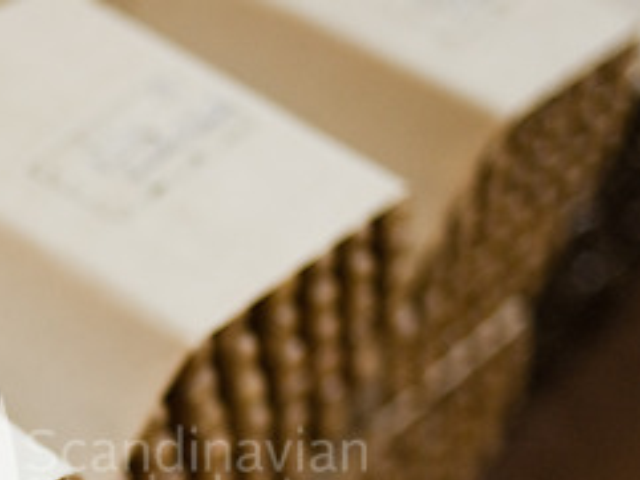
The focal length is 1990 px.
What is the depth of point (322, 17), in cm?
76.6
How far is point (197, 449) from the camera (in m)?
0.69
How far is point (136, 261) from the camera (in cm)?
67.0
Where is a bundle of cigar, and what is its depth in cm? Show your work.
Location: (521, 208)
Edge pixels: (415, 356), (630, 51)
Span in the image = √((630 - 415)² + (356 - 51)²) = 373 px
Real span ≈ 15.0 cm
Depth = focal length × real span / span in the image = 1990 × 15.0 / 373 = 80.0 cm
